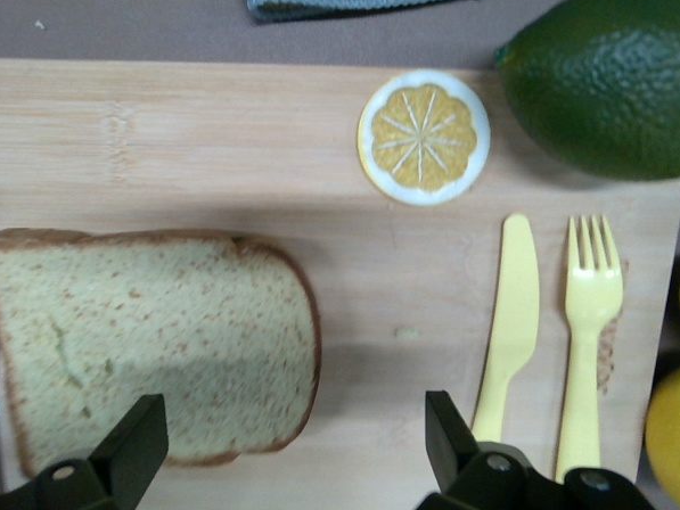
Q1. Bucketing x into two bins where bin 0 is the left half, which does the fork at pixel column 589, row 328 fall in, column 1 or column 0?
A1. Column 1.

Q2. If you cut out the fork at pixel column 589, row 328 and the slice at pixel column 152, row 344 and pasted them in a row reversing their left-to-right order, which would be leftmost, the slice at pixel column 152, row 344 or the fork at pixel column 589, row 328?
A2. The fork.

Q3. Using clock directions with 12 straight ahead, is the slice at pixel column 152, row 344 nearer 9 o'clock or 3 o'clock for someone behind the camera facing the same way?
A3. 9 o'clock.

